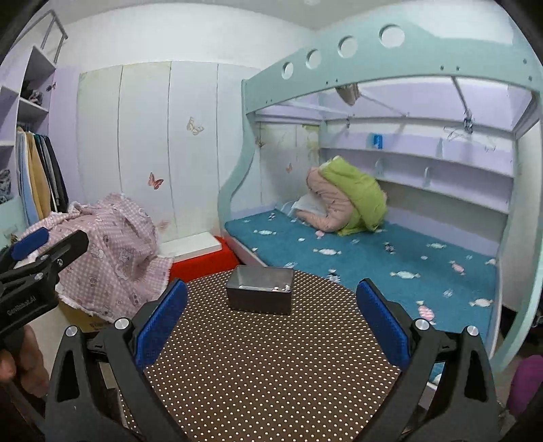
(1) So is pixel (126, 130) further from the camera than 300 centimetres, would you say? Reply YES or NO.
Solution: NO
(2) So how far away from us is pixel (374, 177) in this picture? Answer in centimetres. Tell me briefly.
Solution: Pixel (374, 177) is at a depth of 159.4 centimetres.
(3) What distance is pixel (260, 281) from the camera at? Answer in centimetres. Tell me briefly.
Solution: Pixel (260, 281) is at a depth of 45.5 centimetres.
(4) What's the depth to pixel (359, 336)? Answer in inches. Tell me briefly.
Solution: Pixel (359, 336) has a depth from the camera of 13.8 inches.
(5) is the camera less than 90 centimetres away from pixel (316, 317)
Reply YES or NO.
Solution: YES
